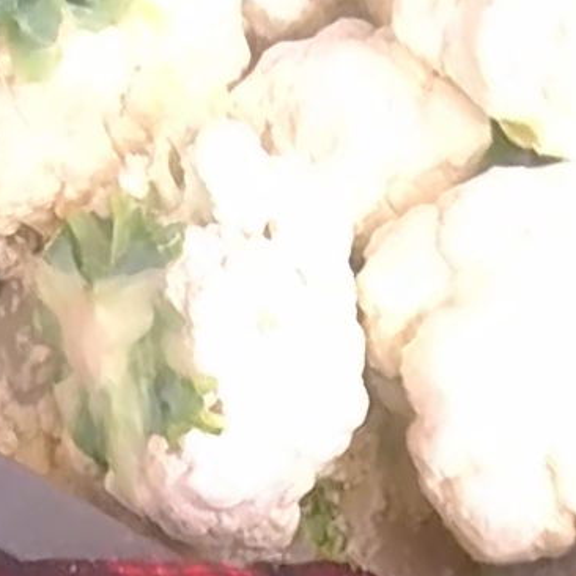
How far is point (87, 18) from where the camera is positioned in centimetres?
43.6

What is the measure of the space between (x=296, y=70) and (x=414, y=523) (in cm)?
21.3

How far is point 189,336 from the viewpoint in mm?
368

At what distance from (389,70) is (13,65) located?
0.172 metres

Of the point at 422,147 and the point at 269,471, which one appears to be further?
the point at 422,147

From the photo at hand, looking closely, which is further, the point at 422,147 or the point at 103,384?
the point at 422,147

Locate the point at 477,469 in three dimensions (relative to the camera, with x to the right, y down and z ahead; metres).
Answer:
(0.072, 0.069, 0.414)

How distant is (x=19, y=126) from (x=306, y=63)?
138 mm

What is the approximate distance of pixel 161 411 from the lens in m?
0.380

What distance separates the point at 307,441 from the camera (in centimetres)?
39.3

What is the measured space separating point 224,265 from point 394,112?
13.7cm

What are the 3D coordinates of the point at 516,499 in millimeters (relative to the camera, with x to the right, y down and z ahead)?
(86, 80, 410)

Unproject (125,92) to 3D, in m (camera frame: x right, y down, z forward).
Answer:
(-0.073, -0.088, 0.450)

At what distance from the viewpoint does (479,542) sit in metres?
0.418

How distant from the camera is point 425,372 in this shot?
41.9 cm

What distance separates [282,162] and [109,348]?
0.326ft

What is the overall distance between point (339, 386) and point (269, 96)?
0.158 meters

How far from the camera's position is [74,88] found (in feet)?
1.455

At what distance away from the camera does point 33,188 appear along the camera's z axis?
456 millimetres

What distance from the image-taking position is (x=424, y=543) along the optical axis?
1.541ft
